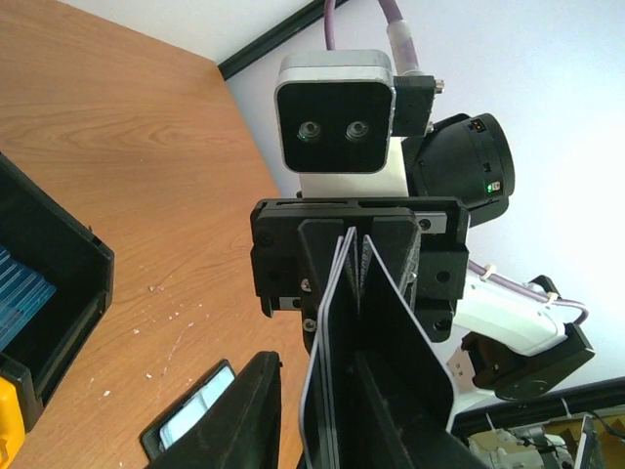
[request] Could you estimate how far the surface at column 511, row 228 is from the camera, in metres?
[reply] 0.818 m
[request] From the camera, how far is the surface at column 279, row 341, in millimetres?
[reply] 635 mm
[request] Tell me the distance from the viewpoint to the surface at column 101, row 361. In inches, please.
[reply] 13.7 in
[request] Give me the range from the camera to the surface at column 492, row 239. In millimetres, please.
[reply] 834 mm
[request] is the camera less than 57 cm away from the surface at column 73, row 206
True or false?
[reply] True
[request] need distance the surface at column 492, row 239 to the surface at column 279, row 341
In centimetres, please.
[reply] 52.0 cm
